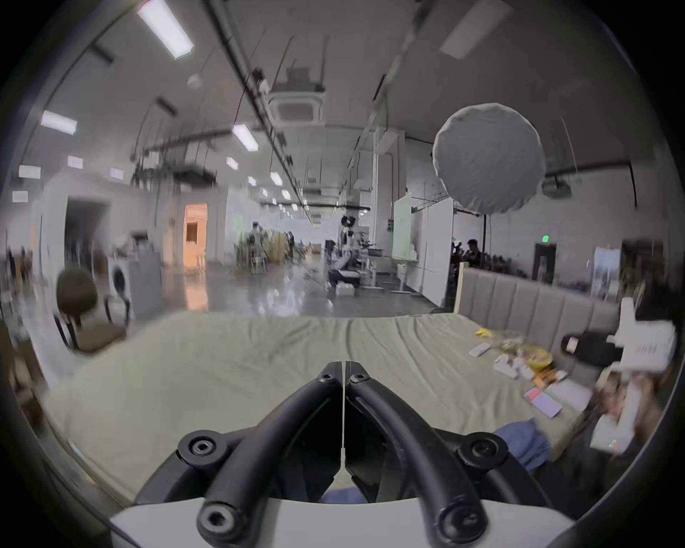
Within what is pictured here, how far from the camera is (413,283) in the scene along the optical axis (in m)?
4.23

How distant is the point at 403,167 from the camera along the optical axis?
5.96 meters

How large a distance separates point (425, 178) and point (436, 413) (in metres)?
7.79

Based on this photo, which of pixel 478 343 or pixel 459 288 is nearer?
pixel 478 343

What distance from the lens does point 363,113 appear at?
4.97 metres

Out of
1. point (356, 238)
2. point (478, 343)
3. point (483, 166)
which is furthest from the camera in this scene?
point (356, 238)

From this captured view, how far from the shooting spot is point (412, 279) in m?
4.28

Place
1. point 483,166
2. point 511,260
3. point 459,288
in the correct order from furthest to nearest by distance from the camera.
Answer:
1. point 511,260
2. point 459,288
3. point 483,166

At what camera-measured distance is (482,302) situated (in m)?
1.10

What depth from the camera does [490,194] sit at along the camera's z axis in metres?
1.15

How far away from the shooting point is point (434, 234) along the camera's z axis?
130.79 inches

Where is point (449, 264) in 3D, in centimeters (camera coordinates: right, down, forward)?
(161.4, -15.1, 280.7)

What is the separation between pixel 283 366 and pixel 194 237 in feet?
25.37

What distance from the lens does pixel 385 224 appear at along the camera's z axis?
20.274 ft

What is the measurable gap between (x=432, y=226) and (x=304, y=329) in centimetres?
325.1

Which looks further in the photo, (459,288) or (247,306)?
(247,306)

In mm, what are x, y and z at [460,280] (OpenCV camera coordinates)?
(863, 42, 1342)

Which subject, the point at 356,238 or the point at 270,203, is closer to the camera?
the point at 356,238

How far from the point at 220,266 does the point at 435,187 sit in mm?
8276

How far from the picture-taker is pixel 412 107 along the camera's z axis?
431.3 centimetres

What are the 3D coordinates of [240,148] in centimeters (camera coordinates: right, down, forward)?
(-370.4, -456.8, 583.5)

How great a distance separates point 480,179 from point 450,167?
23.4 centimetres

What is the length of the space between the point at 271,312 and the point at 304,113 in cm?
336.5
